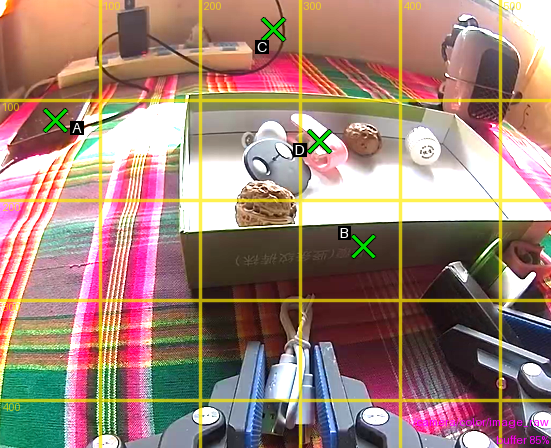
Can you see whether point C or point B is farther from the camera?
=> Between point B and point C, the one that lies farther from the camera is point C.
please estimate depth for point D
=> The camera is separated from point D by 21.2 centimetres.
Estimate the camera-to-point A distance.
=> Point A sits 24.4 centimetres from the camera.
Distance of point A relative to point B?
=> Point B and point A sit about 28.3 centimetres from each other.
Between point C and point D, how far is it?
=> The 3D distance between point D and point C comes to 37.2 centimetres.
